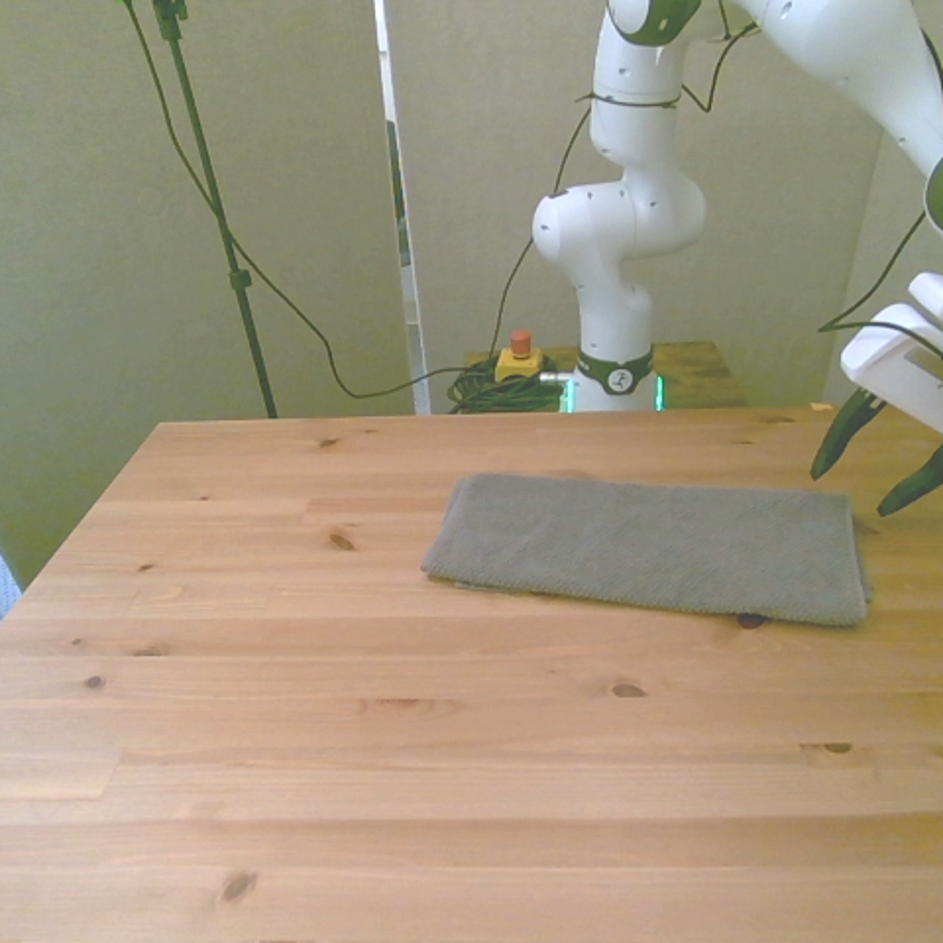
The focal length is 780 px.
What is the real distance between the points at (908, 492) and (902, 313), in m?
0.185
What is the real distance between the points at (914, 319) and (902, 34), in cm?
27.3
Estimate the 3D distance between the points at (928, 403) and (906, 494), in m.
0.103
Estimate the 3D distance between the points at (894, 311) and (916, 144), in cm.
21.0
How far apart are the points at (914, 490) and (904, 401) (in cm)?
10.6
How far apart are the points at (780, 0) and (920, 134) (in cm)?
18.6
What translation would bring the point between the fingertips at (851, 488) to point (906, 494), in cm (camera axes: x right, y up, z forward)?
4.7, -0.5, -1.2
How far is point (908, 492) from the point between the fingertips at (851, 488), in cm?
5.0
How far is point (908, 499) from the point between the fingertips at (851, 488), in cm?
5.3
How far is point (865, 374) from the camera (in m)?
0.670
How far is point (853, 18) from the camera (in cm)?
67.3
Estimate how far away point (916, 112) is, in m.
0.739
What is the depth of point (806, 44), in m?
0.700
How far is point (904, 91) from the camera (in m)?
0.735
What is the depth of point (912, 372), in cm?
66.7
